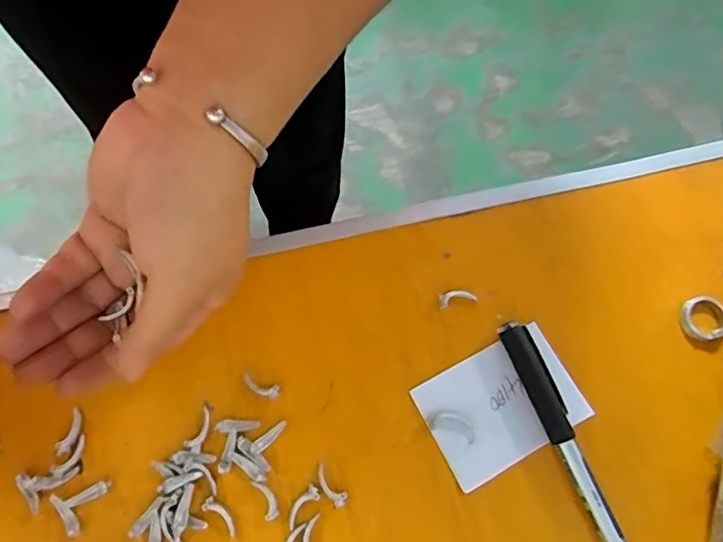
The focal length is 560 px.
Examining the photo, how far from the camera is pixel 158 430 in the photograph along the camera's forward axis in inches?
10.36

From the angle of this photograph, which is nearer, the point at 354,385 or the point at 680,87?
the point at 354,385

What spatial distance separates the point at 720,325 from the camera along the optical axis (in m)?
0.276

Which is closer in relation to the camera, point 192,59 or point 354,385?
point 192,59

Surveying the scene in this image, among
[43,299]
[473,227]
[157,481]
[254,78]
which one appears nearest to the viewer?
[254,78]

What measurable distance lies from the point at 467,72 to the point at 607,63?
31.9 centimetres

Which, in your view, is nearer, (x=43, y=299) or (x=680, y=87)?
(x=43, y=299)

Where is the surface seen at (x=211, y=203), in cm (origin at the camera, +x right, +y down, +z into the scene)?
(-5.6, -2.5, 20.5)

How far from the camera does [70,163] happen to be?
0.995m

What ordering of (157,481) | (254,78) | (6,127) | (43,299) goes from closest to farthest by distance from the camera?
(254,78)
(43,299)
(157,481)
(6,127)

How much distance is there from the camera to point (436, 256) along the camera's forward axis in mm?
290

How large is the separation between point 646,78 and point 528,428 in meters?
1.164

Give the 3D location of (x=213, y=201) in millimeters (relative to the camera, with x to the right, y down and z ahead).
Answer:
(-55, -26, 205)

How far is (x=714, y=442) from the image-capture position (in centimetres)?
26.6

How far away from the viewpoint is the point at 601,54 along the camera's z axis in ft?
4.065

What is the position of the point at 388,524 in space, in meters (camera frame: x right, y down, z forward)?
(0.012, 0.115, 0.253)

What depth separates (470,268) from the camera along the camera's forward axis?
290 mm

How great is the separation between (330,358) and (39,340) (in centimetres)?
12.9

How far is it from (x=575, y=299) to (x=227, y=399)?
0.183 m

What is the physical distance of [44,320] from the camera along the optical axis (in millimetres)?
232

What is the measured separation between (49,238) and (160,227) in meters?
0.951

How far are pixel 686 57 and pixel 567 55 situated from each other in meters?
0.236

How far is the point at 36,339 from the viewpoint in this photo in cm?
22.9
